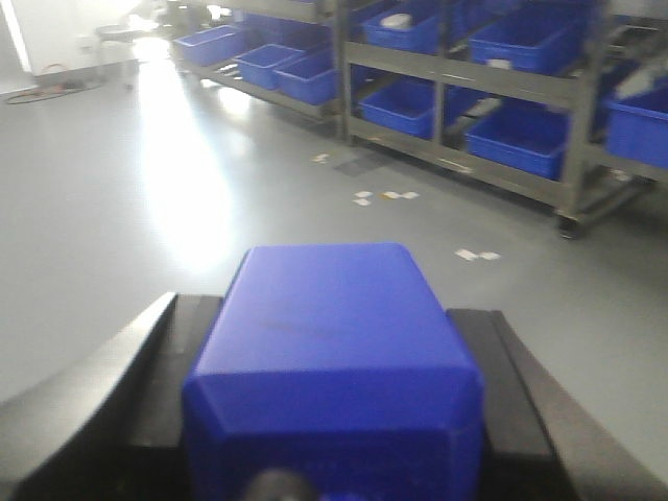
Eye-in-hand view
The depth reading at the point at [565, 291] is 1.71 m.
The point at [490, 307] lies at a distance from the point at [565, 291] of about 0.27 m.
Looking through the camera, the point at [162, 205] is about 2.44 m away.
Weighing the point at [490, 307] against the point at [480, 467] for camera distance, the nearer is the point at [480, 467].
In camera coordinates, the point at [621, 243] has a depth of 1.92 m.
